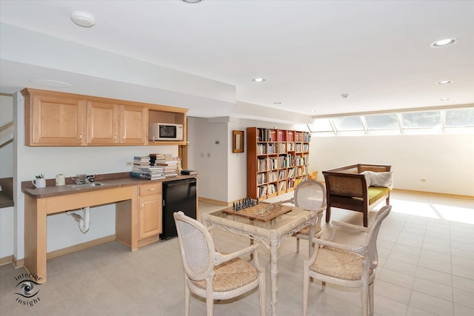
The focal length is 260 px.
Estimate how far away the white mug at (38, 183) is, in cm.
294.9
